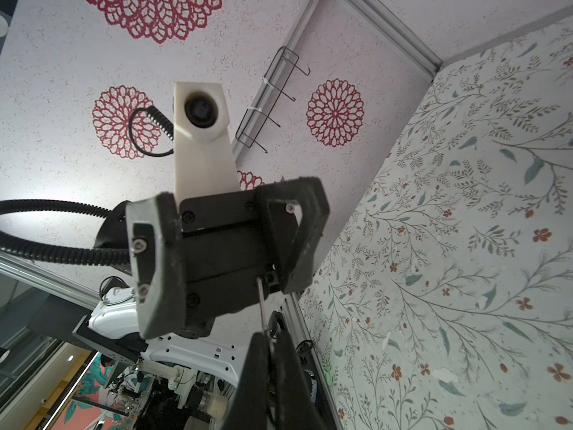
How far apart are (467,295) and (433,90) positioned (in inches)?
19.64

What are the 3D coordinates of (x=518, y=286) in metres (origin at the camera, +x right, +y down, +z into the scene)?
(0.266, 0.077, 0.295)

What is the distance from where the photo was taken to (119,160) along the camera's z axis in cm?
61.0

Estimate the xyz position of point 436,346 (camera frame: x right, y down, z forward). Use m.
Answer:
(0.202, 0.167, 0.343)

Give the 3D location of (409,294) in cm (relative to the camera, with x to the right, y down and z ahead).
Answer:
(20.2, 12.1, 41.3)

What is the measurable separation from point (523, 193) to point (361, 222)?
31.8 centimetres

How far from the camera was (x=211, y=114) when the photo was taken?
6.51 inches

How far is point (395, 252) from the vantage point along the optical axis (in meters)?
0.481

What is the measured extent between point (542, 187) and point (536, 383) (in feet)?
0.698

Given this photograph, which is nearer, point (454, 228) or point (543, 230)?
point (543, 230)

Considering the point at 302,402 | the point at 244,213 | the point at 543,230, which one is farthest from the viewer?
the point at 543,230

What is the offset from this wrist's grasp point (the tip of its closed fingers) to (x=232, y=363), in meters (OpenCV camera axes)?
(-0.093, 0.203, 0.342)

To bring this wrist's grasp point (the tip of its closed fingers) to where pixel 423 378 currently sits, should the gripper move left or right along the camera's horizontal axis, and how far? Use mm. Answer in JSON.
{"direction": "right", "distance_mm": 188}

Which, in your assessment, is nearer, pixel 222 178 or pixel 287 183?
pixel 287 183

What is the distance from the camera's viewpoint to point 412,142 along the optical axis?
594mm

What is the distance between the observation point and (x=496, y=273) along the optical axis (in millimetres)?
320

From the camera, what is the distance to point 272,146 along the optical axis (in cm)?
68.0

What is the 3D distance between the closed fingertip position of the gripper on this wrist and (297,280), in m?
0.036

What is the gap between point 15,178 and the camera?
0.572 meters

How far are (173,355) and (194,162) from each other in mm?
420

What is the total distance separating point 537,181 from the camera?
0.329 m

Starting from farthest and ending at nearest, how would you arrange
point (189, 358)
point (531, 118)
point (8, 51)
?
point (8, 51)
point (189, 358)
point (531, 118)

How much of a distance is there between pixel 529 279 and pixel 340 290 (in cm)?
33.4

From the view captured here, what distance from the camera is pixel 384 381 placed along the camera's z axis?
0.382 m

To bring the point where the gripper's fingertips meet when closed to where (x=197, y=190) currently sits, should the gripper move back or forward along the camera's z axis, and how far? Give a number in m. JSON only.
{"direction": "forward", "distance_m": 0.062}

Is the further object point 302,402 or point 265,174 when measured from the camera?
point 265,174

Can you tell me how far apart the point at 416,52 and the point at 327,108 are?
275mm
